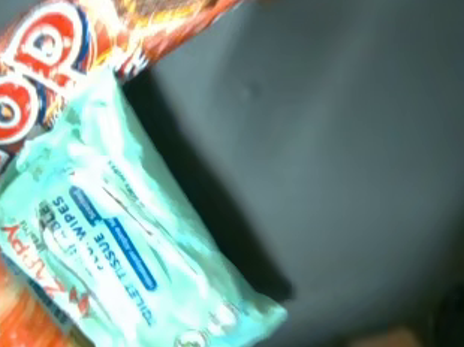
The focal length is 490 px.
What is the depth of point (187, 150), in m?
0.203
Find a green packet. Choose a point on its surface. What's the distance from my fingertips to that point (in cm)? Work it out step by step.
Where the fingertips would meet: at (194, 310), depth ≈ 9.5 cm
Green packet: at (95, 222), depth ≈ 18.0 cm
Ahead = object depth − fingertip depth = 18.0 − 9.5 = 8.5 cm
Right of the fingertips ≈ -3.8 cm
Down from the fingertips ≈ -0.3 cm
Total distance = √(ahead² + right² + down²) = √(8.5² + (-3.8)² + (-0.3)²) = 9.3 cm
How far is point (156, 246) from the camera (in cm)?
18.0
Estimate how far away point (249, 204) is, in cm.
20.8
